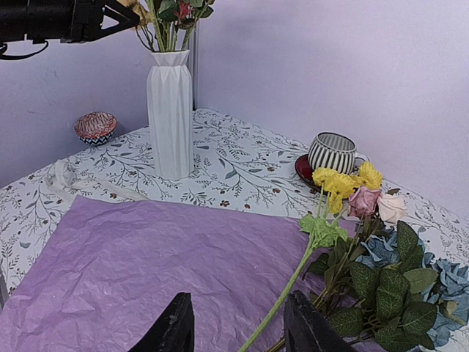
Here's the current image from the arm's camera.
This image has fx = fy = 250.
**Suppose the gripper grabbed at its current spot and missed the stem seen at 310,251; from the camera's view, was the miss to the right or left of the stem seen at 310,251?**
left

**From the camera's view, a person staring at the stem seen at 310,251 hears 'look at the white vase seen at 170,80'. Which way do they turn, right or left?**
left

**In a mirrored copy of this image, which would be further left, the grey striped mug seen at 333,150 or the white vase seen at 170,80?**
the grey striped mug

**If this image loads line by line from the top down, which of the grey striped mug seen at 333,150 or the stem seen at 310,251 appears on screen first?**
the grey striped mug

**Is the claim 'the grey striped mug seen at 333,150 is not on the left side of the photo' correct?**
yes

